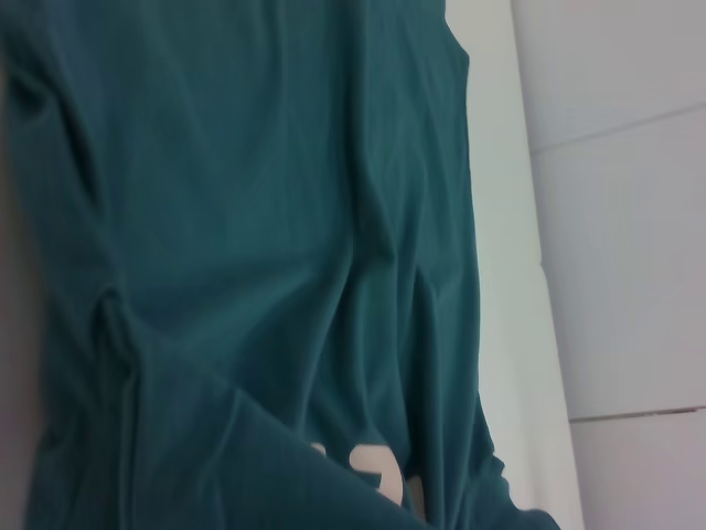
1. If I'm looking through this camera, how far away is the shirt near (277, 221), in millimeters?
Close to 312 mm.
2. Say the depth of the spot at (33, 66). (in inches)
Estimated at 8.0 in.
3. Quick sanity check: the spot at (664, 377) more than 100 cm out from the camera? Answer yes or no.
No.
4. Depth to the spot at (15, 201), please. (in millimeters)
That's 193 mm.
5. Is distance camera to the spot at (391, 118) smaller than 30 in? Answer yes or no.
Yes.
